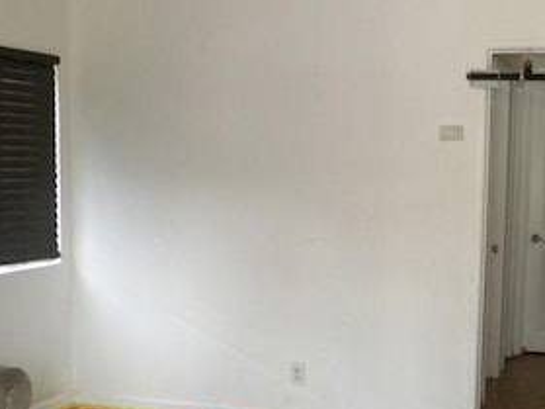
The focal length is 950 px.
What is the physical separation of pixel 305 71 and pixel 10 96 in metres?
1.51

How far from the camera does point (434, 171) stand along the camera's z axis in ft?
15.7

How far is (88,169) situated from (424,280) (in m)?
2.02

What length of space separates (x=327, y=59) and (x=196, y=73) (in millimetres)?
740

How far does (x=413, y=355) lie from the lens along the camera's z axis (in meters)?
4.88

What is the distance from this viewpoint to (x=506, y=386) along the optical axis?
238 inches

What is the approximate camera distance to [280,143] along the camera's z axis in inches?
200

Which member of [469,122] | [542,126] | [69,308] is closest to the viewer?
[469,122]

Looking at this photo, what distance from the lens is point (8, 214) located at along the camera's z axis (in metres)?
5.03

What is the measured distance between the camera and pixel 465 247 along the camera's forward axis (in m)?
4.75

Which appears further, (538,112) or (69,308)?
(538,112)

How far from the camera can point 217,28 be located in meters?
5.19

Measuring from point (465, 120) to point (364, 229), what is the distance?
2.50 feet

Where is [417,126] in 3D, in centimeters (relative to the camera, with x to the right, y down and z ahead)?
(73, -39, 482)

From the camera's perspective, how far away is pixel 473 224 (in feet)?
15.5

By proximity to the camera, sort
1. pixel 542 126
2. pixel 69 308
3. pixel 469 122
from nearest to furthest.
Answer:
pixel 469 122 → pixel 69 308 → pixel 542 126

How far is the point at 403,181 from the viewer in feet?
15.9

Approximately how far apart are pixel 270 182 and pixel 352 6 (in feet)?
3.26

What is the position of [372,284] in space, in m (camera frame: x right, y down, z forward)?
(0.52, 0.42, 4.95)

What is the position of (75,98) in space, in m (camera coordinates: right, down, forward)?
(-1.10, -0.58, 5.53)

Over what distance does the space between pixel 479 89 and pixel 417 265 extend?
931mm

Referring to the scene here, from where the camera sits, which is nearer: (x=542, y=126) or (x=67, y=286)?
(x=67, y=286)

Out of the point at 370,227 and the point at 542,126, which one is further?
the point at 542,126
